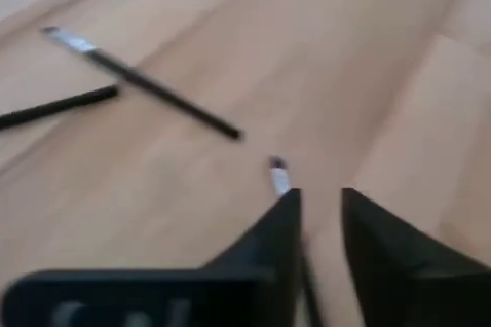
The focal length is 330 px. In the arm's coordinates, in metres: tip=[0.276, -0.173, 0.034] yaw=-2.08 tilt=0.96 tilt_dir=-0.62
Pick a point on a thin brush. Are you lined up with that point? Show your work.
Thin brush: pixel (281, 178)
Spot straight below the gripper: (302, 247)
Offset right in the picture ≈ -0.009 m
Offset up in the picture ≈ 0.033 m
Picture right, in the arm's axes = (cos(yaw), sin(yaw)) = (cos(-2.08), sin(-2.08)) = (-0.487, -0.873)
Picture up, in the arm's axes = (-sin(yaw), cos(yaw)) = (0.873, -0.487)
Move = offset right · picture right + offset up · picture up = -0.009 · (-0.487, -0.873) + 0.033 · (0.873, -0.487) = (0.033, -0.008) m
Goal = tip + move = (0.276, -0.173) + (0.033, -0.008) = (0.309, -0.181) m
Length of the move = √(0.033² + (-0.008)²) = 0.034 m
Lined up (within 0.02 m)? 0.034 ≥ 0.02, so no
